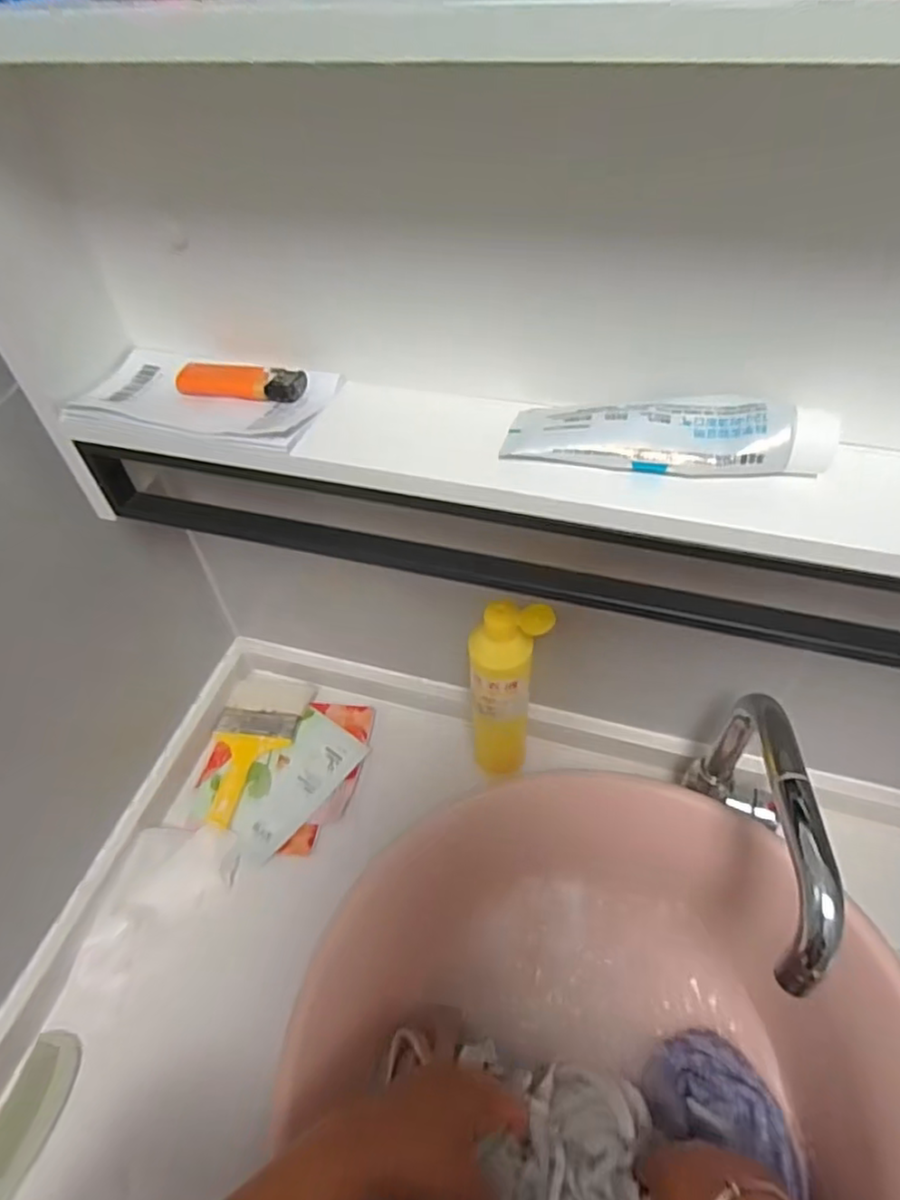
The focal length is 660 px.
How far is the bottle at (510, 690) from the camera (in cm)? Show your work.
Opposite edges: (531, 603), (491, 779)
True size ≈ 16.2 cm
Size in the image = sqrt((531 - 491)^2 + (779 - 603)^2) = 180 px
Depth = focal length * true size / size in the image = 660 * 16.2 / 180 = 59.4 cm
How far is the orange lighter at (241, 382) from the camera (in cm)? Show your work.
Opposite edges: (175, 376), (307, 387)
True size ≈ 8.5 cm
Size in the image = sqrt((307 - 175)^2 + (387 - 376)^2) = 132 px
Depth = focal length * true size / size in the image = 660 * 8.5 / 132 = 42.5 cm
